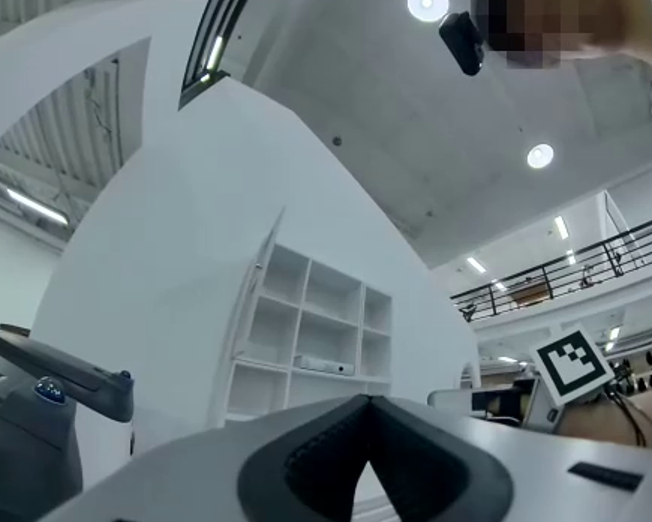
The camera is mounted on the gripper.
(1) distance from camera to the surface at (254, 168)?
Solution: Approximately 5.7ft.
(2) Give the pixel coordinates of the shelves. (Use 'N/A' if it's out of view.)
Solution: (309, 333)
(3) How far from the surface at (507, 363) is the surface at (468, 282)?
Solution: Straight line: 10.2ft.
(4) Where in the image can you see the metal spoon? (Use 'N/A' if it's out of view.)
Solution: N/A
